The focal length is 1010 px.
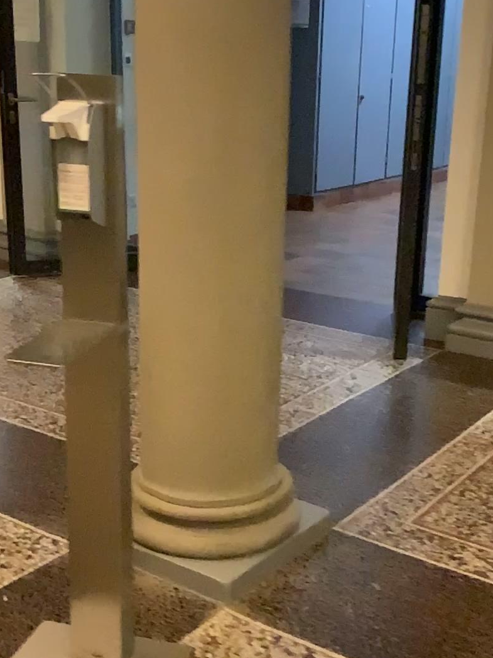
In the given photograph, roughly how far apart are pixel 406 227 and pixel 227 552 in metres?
2.51

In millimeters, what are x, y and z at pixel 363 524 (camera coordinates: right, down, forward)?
(358, 595, 3059)

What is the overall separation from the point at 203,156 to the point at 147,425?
0.75 metres

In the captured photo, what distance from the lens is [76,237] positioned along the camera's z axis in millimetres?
2061

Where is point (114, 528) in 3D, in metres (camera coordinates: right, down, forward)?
(-0.30, 0.45, 2.27)

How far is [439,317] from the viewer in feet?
16.1

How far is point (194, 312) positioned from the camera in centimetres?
262

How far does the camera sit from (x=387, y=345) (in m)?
4.75

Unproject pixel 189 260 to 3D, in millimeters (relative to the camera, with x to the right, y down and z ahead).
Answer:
(-145, -175, 2582)

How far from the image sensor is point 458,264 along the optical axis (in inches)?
188

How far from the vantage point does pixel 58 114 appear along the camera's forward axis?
1.98 m

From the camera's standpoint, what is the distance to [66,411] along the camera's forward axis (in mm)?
2213

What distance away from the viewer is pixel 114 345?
6.98ft

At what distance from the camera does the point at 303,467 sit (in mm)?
3473
